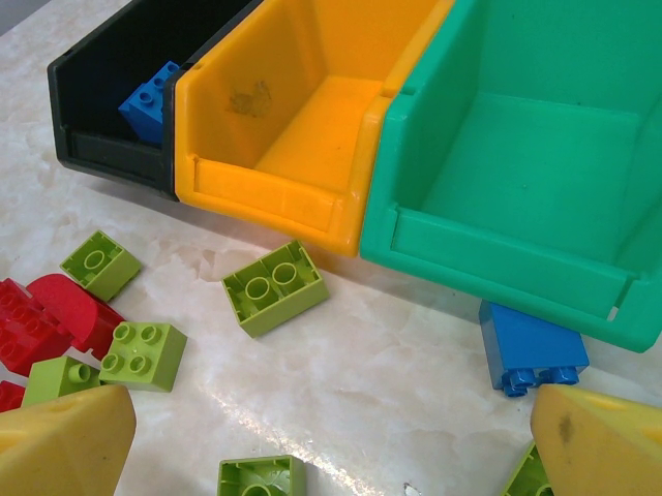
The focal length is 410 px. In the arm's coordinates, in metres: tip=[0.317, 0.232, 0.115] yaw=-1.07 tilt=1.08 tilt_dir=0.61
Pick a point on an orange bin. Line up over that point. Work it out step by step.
Orange bin: pixel (270, 202)
Where the gripper would land: (381, 466)
Gap right in the picture ≈ -0.044 m
Gap up in the picture ≈ 0.119 m
Picture right, in the arm's axes = (cos(yaw), sin(yaw)) = (cos(-1.07), sin(-1.07)) = (0.480, -0.877)
Picture up, in the arm's axes = (-sin(yaw), cos(yaw)) = (0.877, 0.480)
Move = gap right × picture right + gap up × picture up = -0.044 × (0.480, -0.877) + 0.119 × (0.877, 0.480) = (0.083, 0.096) m
New position = tip + move = (0.317, 0.232) + (0.083, 0.096) = (0.400, 0.328) m
Distance to move = √(0.083² + 0.096²) = 0.127 m
Lined up before the move (within 0.02 m)? 0.127 ≥ 0.02, so no
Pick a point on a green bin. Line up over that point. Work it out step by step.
Green bin: pixel (497, 259)
Where the gripper would land: (381, 466)
Gap right in the picture ≈ 0.058 m
Gap up in the picture ≈ 0.069 m
Picture right, in the arm's axes = (cos(yaw), sin(yaw)) = (cos(-1.07), sin(-1.07)) = (0.480, -0.877)
Picture up, in the arm's axes = (-sin(yaw), cos(yaw)) = (0.877, 0.480)
Move = gap right × picture right + gap up × picture up = 0.058 × (0.480, -0.877) + 0.069 × (0.877, 0.480) = (0.088, -0.018) m
New position = tip + move = (0.317, 0.232) + (0.088, -0.018) = (0.405, 0.214) m
Distance to move = √(0.088² + (-0.018)²) = 0.090 m
Lined up before the move (within 0.02 m)? 0.090 ≥ 0.02, so no
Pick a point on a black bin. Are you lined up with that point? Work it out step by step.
Black bin: pixel (108, 155)
Where the gripper would land: (381, 466)
Gap right in the picture ≈ -0.165 m
Gap up in the picture ≈ 0.185 m
Picture right, in the arm's axes = (cos(yaw), sin(yaw)) = (cos(-1.07), sin(-1.07)) = (0.480, -0.877)
Picture up, in the arm's axes = (-sin(yaw), cos(yaw)) = (0.877, 0.480)
Move = gap right × picture right + gap up × picture up = -0.165 × (0.480, -0.877) + 0.185 × (0.877, 0.480) = (0.083, 0.234) m
New position = tip + move = (0.317, 0.232) + (0.083, 0.234) = (0.400, 0.466) m
Distance to move = √(0.083² + 0.234²) = 0.248 m
Lined up (within 0.02 m)? 0.248 ≥ 0.02, so no
